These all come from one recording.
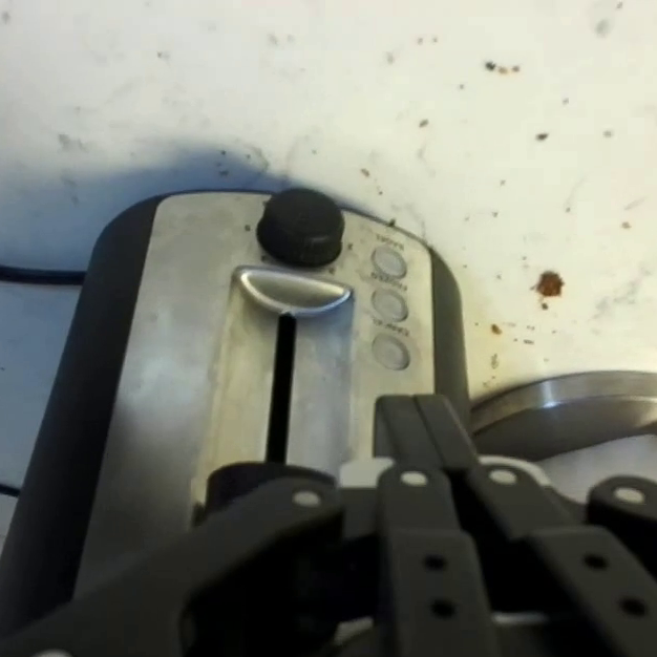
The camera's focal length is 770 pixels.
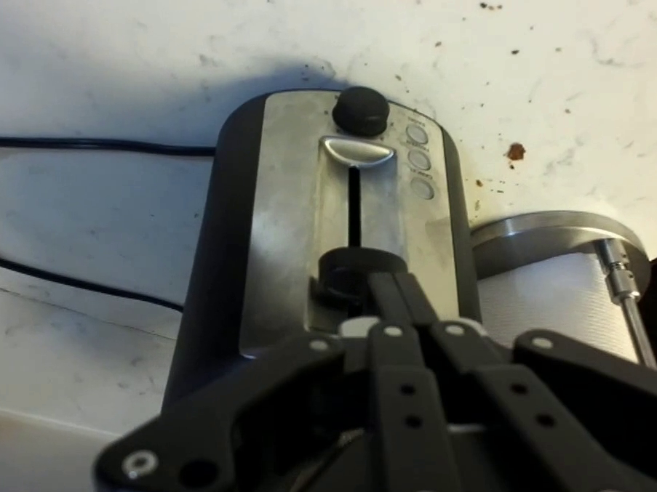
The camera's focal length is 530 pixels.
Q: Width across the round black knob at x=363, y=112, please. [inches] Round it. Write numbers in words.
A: One inch
